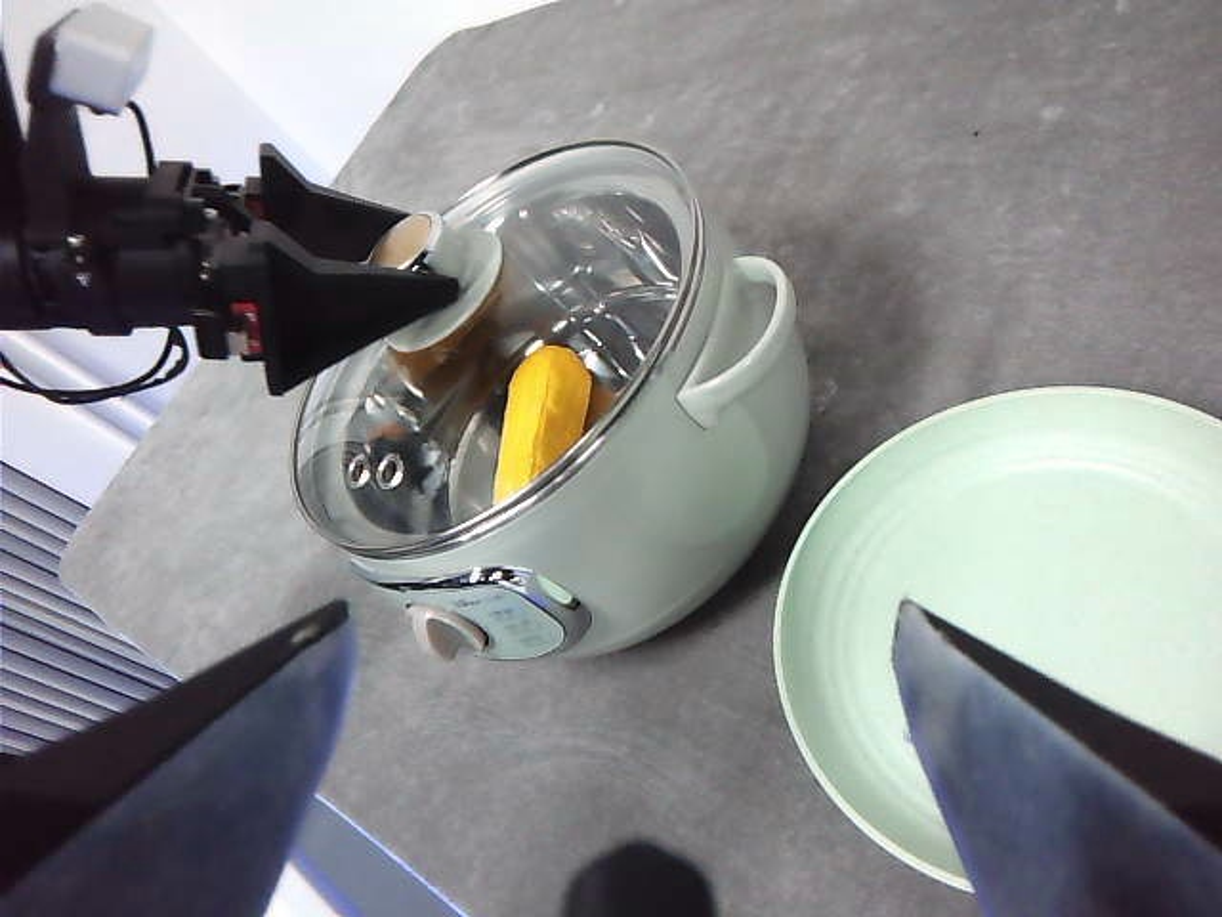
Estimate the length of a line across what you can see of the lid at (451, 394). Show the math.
Physical span ≈ 23.6 cm
Edges: (342, 545), (631, 146)
Span in pixels = sqrt((631 - 342)^2 + (545 - 146)^2) = 493 px
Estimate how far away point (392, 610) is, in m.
0.56
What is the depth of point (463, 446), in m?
0.48
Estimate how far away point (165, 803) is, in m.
0.08
